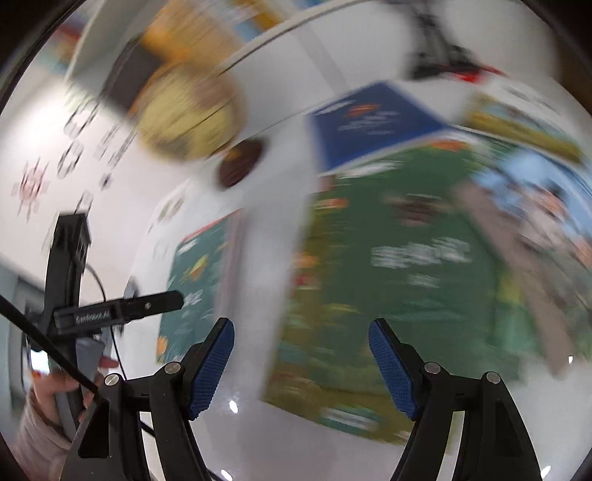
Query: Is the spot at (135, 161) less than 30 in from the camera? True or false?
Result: False
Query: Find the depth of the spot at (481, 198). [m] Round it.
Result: The camera is 0.13 m from the spot at (481, 198).
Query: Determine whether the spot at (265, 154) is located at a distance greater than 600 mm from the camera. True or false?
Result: False
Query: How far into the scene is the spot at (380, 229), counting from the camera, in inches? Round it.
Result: The camera is 7 in from the spot at (380, 229).
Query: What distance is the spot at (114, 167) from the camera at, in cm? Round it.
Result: Around 115 cm.
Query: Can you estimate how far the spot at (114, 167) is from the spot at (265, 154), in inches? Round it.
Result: It comes to 62 in.
